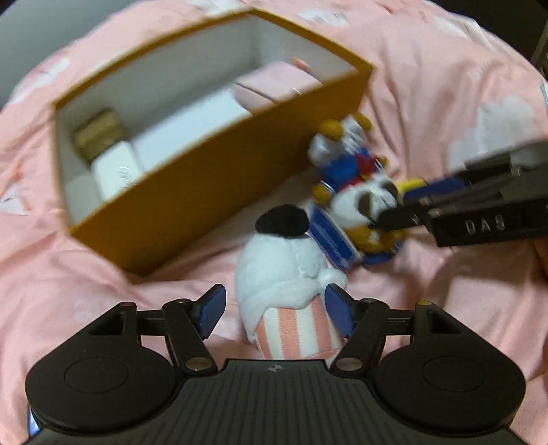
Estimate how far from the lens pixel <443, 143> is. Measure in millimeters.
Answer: 235mm
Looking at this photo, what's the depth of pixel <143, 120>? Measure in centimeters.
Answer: 30.1cm
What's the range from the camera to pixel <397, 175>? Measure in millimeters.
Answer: 269mm
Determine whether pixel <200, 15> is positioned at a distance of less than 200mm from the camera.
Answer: no
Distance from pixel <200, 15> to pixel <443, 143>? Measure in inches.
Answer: 20.1in
